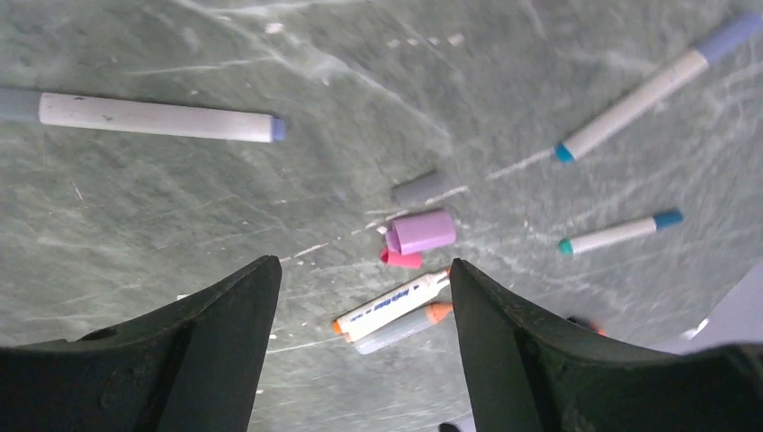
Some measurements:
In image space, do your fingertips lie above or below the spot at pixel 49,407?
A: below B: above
B
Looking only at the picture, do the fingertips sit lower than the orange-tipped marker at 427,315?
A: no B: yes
A
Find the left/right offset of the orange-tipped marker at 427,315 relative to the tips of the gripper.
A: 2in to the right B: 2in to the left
A
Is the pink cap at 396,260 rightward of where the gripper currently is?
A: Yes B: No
A
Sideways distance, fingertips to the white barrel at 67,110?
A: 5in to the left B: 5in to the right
A
